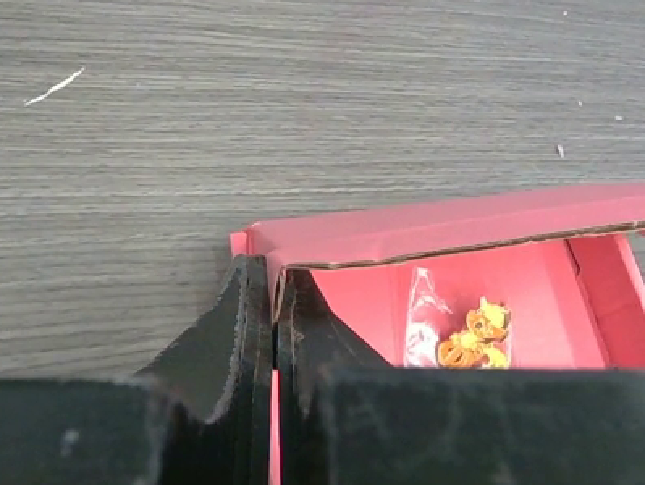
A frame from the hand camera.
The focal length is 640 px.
viewer distance to the spot at pixel 619,400 (cm)	4
depth to the spot at pixel 254,8 (cm)	26
the spot at pixel 194,358 camera range (cm)	9
the spot at pixel 261,92 z-depth (cm)	25
further back: the spot at pixel 615,20 or the spot at pixel 377,293	spot at pixel 615,20
the spot at pixel 429,398 observed depth (cm)	3
